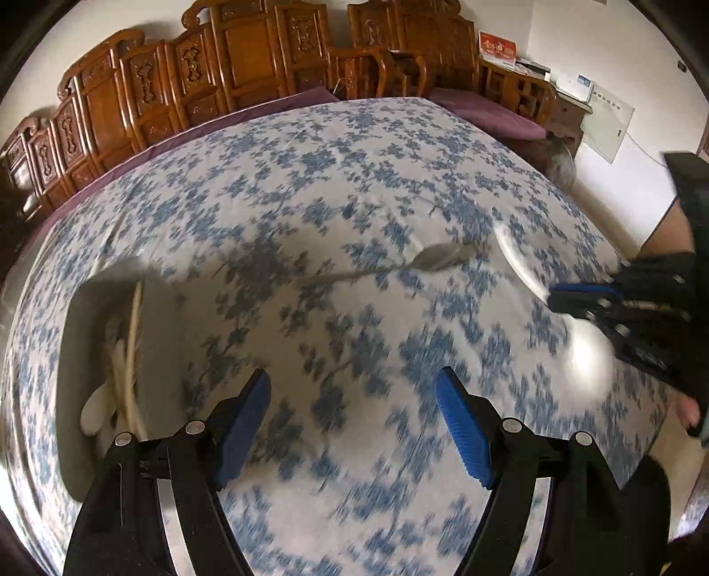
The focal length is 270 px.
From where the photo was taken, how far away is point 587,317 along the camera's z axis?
0.434 ft

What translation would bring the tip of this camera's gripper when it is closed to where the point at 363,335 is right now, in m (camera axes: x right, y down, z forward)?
(0.007, -0.009, 0.072)

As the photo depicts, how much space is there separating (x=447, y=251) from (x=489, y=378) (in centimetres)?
12.5

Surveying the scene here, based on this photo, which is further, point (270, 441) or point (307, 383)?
point (307, 383)

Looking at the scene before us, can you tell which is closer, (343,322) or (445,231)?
(343,322)

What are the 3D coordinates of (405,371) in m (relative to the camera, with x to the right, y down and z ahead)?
(0.036, 0.050, 0.186)

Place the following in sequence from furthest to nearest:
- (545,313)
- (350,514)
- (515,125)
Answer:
1. (515,125)
2. (545,313)
3. (350,514)

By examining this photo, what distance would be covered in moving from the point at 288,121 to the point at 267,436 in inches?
21.23

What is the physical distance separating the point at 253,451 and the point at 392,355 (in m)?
0.121

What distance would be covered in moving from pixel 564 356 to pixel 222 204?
405 mm

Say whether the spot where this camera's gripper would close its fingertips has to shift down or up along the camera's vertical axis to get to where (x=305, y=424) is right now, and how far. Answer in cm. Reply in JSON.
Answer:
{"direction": "down", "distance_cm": 4.7}

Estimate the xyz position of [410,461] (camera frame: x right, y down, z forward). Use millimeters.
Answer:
(37, 104, 152)

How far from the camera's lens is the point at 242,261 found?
244 mm

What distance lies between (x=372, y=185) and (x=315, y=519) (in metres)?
0.330

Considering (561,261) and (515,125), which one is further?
(515,125)

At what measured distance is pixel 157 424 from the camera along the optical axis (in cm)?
12.3

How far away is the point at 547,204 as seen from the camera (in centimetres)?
30.1

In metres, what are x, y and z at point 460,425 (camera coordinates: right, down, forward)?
(0.039, 0.045, 0.087)

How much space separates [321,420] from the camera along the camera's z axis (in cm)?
16.9

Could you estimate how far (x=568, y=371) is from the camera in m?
0.177

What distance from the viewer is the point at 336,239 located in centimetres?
25.6

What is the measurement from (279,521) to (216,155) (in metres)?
0.508

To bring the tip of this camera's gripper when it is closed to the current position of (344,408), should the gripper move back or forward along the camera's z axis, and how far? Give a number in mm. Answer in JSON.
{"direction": "forward", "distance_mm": 43}

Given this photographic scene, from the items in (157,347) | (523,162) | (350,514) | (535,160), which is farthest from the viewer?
(535,160)

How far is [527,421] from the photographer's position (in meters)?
0.159

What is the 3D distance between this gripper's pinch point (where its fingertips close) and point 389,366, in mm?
65

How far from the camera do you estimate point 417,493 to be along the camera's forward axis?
0.458ft
